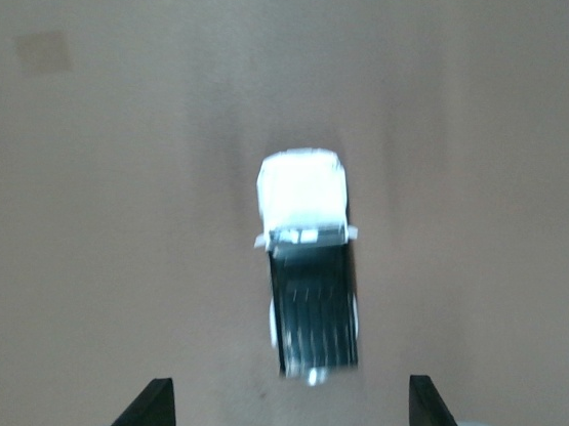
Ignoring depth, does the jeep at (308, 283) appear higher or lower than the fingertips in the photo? Higher.
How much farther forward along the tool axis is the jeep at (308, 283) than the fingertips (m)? Roughly 0.063 metres.
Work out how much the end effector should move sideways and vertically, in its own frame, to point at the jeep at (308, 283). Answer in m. Right 0.004 metres; up 0.030 metres.
